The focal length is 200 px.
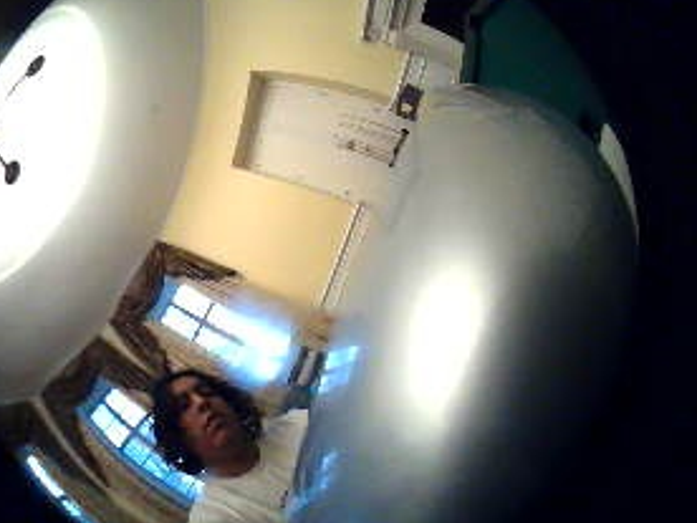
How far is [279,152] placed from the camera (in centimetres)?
245.3

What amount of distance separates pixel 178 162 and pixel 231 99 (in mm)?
1260

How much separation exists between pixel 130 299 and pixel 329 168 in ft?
11.11

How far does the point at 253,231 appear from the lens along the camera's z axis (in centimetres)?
242.4

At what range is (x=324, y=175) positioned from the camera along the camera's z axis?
260.7 cm

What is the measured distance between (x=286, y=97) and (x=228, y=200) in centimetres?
177.2

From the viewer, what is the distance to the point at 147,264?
1791 millimetres

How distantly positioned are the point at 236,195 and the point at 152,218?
1.40 m

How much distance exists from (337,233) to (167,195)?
2.68 meters

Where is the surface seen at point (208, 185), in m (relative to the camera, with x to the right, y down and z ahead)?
(-2.010, -1.132, 2.250)

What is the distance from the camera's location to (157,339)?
5.067 ft

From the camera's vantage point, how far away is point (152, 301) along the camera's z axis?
166.6 cm

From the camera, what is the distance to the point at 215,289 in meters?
2.14

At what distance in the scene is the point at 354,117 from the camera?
234.1 centimetres

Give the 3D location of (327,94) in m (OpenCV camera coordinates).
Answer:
(-0.175, -2.348, 2.189)

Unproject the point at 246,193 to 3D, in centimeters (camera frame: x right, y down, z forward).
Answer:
(-139.3, -96.6, 237.2)

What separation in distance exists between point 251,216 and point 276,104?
5.662 ft

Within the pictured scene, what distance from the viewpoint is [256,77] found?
1794 mm
